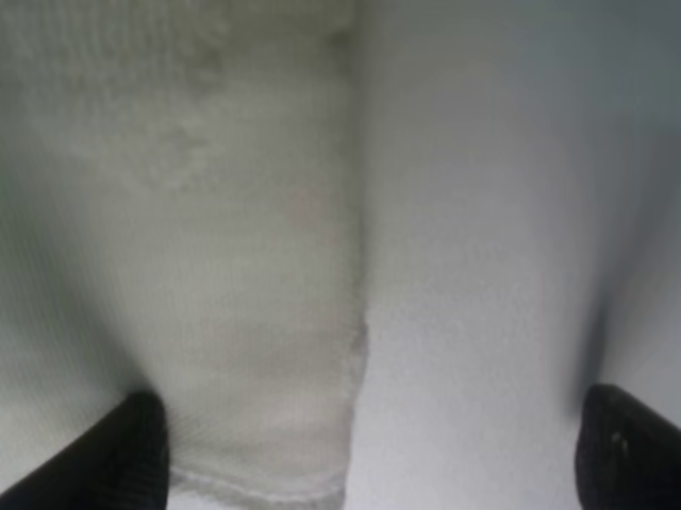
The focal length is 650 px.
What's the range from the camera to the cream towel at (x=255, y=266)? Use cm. 10.6cm
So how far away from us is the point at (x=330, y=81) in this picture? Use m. 0.092m
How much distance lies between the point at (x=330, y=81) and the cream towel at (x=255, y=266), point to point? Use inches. 1.3in
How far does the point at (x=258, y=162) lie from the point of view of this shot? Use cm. 9.7cm
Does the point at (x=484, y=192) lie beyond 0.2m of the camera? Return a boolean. False
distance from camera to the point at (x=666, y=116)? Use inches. 3.7in
